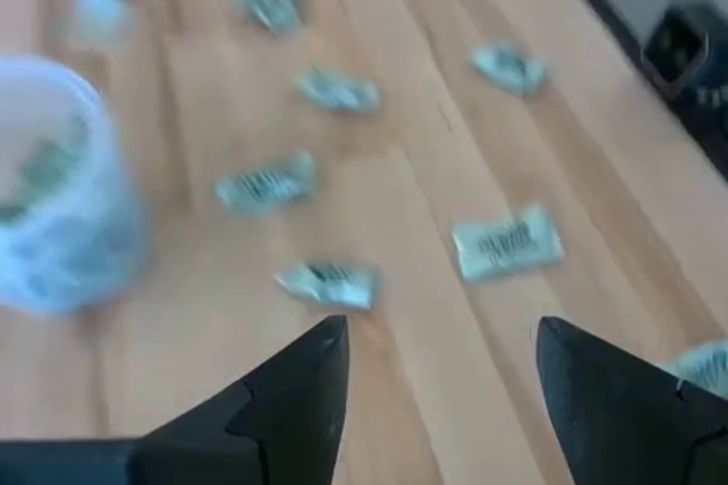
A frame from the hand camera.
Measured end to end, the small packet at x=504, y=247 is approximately 5.8 centimetres.
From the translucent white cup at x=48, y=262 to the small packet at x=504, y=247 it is 21.7 centimetres.
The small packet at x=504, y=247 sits 27.8 centimetres from the camera.
